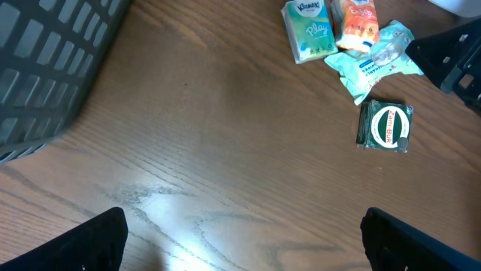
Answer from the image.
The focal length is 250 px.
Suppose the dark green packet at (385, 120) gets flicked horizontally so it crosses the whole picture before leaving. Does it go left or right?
left

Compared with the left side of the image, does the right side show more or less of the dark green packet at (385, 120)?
more

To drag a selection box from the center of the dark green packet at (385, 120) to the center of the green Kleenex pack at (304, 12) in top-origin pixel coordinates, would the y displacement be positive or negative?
negative

